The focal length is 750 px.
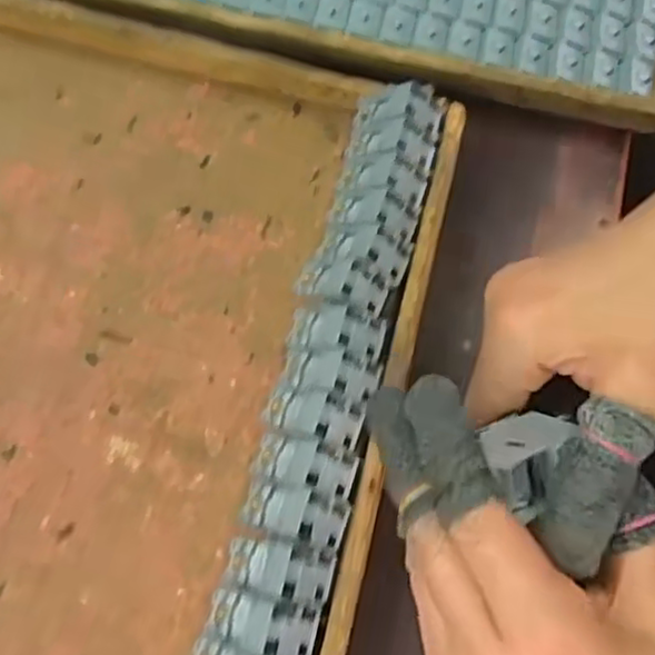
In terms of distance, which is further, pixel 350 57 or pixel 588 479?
pixel 350 57

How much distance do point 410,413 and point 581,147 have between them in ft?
1.093

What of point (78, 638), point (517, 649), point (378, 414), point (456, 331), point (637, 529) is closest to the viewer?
point (517, 649)

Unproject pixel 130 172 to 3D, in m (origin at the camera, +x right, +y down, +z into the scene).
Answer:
(-0.123, -0.100, 0.488)

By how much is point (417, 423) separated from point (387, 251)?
0.175 metres

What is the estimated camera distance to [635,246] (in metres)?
0.271

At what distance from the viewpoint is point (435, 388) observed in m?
0.265

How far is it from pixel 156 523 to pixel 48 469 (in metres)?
0.065

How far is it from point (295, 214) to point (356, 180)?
1.97 inches

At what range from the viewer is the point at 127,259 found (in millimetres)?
482

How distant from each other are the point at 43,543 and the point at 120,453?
0.180ft

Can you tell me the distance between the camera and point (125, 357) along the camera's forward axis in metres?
0.461

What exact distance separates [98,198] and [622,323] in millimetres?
345

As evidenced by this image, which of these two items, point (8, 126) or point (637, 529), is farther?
point (8, 126)

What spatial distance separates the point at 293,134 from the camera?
1.629 ft

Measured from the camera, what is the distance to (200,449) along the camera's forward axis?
0.448m

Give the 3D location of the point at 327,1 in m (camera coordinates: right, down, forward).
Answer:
(0.000, -0.232, 0.512)

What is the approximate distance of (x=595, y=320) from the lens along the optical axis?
26.3cm

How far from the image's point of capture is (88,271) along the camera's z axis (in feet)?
1.573

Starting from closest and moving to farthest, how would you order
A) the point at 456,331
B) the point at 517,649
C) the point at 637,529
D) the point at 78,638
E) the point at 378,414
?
the point at 517,649
the point at 637,529
the point at 378,414
the point at 78,638
the point at 456,331

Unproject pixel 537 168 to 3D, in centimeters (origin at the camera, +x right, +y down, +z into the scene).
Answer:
(15.7, -11.8, 53.8)

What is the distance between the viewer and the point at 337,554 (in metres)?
0.400

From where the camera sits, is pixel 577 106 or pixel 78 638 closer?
pixel 78 638
